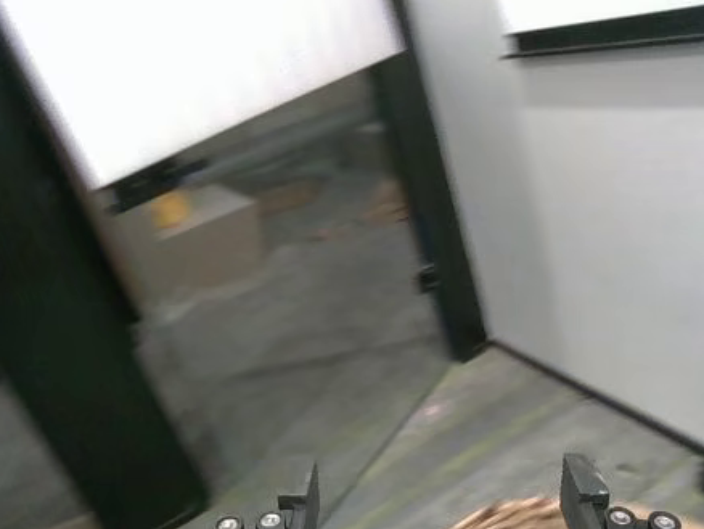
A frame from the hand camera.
- distance camera the spot at (84, 28)
I need it in m.
= 1.20
- Find the distance between the spot at (685, 483) and the camera. I need it in m.
= 1.41
- If I'm looking through this camera, how far away is the spot at (500, 425)? I need it in m.
= 1.81
- Say which is more distant from the camera: the spot at (545, 53) or the spot at (320, 102).
= spot at (320, 102)
- Guess how far the spot at (282, 150) is from the lens. I need it in m.
= 1.66
- Tell me how far into the scene the spot at (675, 57) sits, measured from the camera. I need it in m.
= 1.07
